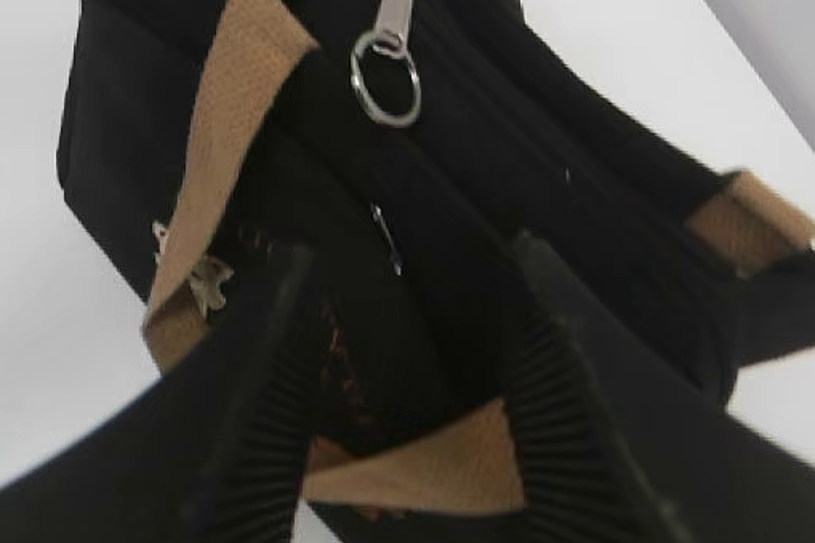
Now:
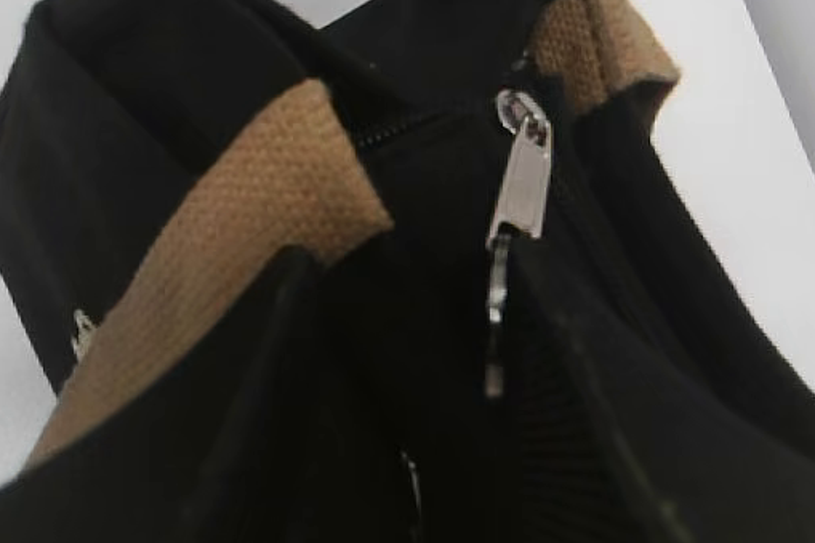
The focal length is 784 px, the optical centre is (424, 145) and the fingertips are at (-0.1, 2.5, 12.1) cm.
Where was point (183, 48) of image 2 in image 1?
out of view
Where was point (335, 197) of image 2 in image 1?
[280, 36]
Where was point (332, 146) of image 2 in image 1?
[273, 7]
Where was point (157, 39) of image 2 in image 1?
out of view
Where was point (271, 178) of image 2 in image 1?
[242, 38]
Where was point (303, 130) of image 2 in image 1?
[254, 2]
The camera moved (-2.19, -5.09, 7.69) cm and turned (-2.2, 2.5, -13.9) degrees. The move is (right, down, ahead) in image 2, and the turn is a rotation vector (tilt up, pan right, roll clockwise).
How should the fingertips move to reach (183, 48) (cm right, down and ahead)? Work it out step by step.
Match in image 1: out of view, so can't triangulate
Estimated depth ≈ 12.3 cm
Right of the camera = (x - centre x) · depth / focal length = (183 - 424) · 12.3 / 784 = -3.8 cm
Down from the camera = (y - centre y) · depth / focal length = (48 - 145) · 12.3 / 784 = -1.5 cm
Offset = (right, down, depth) - fingertips = (-3.8, -1.5, 12.3) - (-0.1, 2.5, 12.1) = (-3.7, -4.0, 0.2) cm
Between the fingers? no
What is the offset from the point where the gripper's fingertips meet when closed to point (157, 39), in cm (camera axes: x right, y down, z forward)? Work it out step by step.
Match in image 1: out of view, so can't triangulate
Estimated depth ≈ 12.4 cm
Right of the camera = (x - centre x) · depth / focal length = (157 - 424) · 12.4 / 784 = -4.2 cm
Down from the camera = (y - centre y) · depth / focal length = (39 - 145) · 12.4 / 784 = -1.7 cm
Offset = (right, down, depth) - fingertips = (-4.2, -1.7, 12.4) - (-0.1, 2.5, 12.1) = (-4.1, -4.2, 0.3) cm
Between the fingers? no
